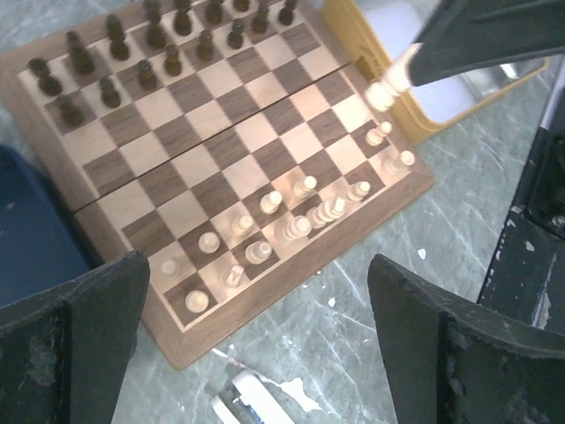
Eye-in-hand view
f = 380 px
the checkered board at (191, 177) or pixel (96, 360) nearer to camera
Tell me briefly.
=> Going with pixel (96, 360).
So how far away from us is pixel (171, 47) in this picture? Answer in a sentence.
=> The depth is 30.5 cm.
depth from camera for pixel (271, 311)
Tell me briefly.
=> Looks like 33.0 cm.
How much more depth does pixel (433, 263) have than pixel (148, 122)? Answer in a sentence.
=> Pixel (433, 263) is farther by 6.6 cm.
